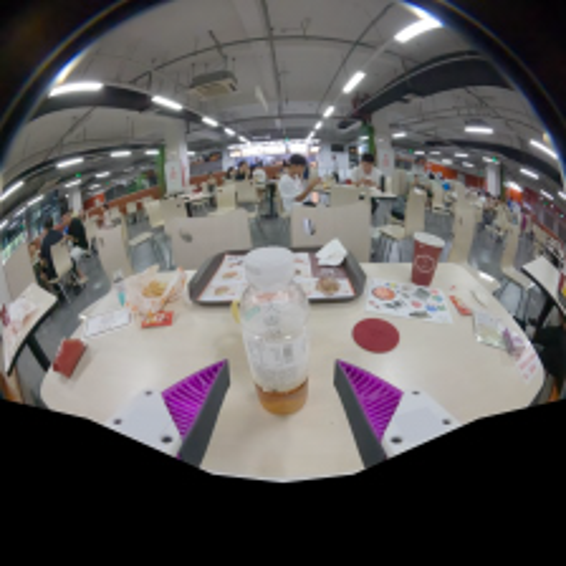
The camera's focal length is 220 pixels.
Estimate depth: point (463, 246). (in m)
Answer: The camera is 1.188 m from point (463, 246).
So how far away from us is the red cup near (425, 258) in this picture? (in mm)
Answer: Its depth is about 459 mm.
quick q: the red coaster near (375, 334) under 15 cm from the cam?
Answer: no
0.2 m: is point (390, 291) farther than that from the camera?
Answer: yes
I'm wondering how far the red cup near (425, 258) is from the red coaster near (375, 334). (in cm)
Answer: Close to 25.7 cm.
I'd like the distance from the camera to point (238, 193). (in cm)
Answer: Roughly 375.8 cm.
